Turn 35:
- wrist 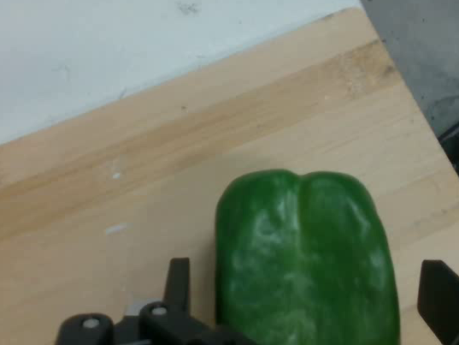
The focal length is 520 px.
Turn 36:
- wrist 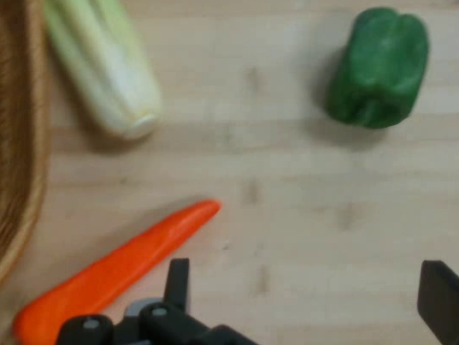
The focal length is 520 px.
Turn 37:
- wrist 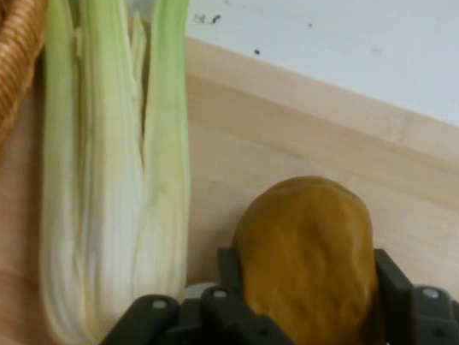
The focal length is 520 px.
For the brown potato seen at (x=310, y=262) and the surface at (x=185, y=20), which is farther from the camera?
the surface at (x=185, y=20)
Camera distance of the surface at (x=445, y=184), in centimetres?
roughly 25 centimetres
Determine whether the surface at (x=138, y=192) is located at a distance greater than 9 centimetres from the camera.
yes
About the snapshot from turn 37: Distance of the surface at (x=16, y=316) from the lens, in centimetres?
roughly 21 centimetres
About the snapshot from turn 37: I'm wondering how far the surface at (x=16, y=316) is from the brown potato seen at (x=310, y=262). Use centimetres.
roughly 13 centimetres
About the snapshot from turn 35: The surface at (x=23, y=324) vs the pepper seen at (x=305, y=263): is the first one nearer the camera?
no
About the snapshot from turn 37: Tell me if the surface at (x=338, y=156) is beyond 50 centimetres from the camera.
no
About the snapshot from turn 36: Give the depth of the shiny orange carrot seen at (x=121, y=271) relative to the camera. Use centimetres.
roughly 37 centimetres
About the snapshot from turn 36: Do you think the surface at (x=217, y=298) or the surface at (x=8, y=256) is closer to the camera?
the surface at (x=8, y=256)
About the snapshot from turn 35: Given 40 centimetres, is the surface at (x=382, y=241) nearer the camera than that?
yes
